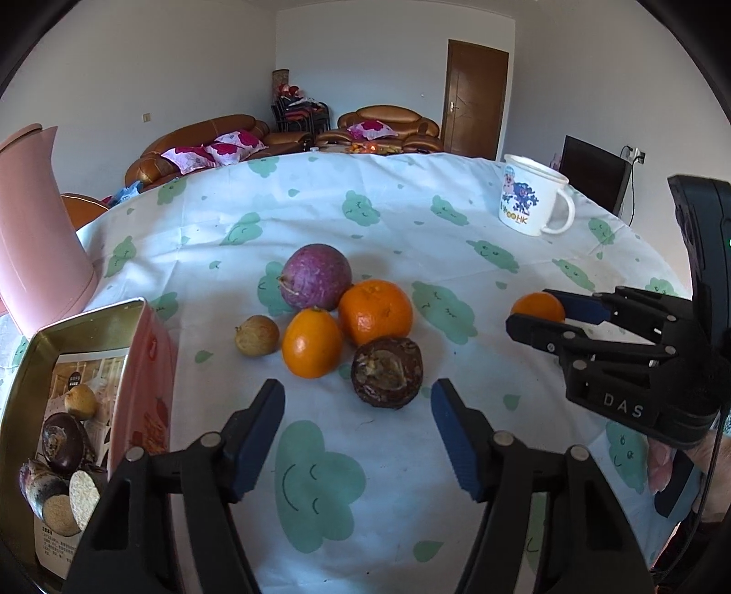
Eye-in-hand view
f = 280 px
the spot at (498, 233) distance from viewpoint: 0.317 m.
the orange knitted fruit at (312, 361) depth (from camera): Not in the image.
